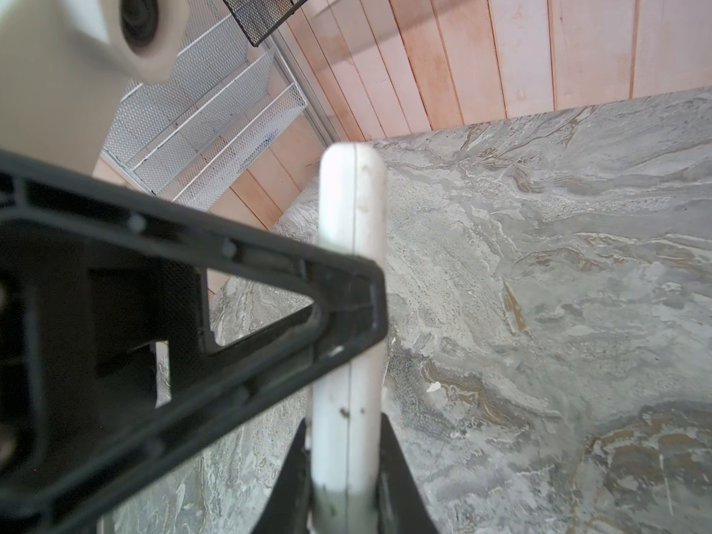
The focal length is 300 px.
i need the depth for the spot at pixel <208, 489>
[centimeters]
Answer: Approx. 31.7cm.
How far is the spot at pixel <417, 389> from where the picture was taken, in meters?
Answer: Approx. 0.269m.
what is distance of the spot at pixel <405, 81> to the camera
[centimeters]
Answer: Approx. 53.6cm.
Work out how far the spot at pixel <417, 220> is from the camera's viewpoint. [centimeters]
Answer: Approx. 41.0cm.
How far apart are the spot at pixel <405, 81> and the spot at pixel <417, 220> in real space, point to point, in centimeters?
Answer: Approx. 28.3cm.
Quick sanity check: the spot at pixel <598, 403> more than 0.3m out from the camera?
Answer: No.
